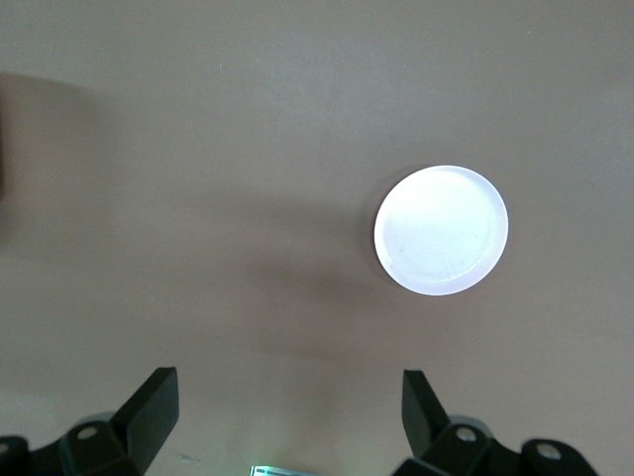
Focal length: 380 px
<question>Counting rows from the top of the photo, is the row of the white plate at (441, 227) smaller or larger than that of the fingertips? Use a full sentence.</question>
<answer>The row number is smaller for the white plate at (441, 227).</answer>
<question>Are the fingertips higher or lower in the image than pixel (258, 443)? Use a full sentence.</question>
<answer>In the image, the fingertips appear higher than pixel (258, 443).</answer>
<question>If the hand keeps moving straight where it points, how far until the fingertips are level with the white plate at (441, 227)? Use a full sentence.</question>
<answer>The approach depth from the fingertips to the white plate at (441, 227) is about 38.4 cm.</answer>
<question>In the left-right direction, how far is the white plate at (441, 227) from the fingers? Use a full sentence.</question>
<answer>I need to move sideways to line up with the white plate at (441, 227), and the move is 18.7 cm to the right.</answer>
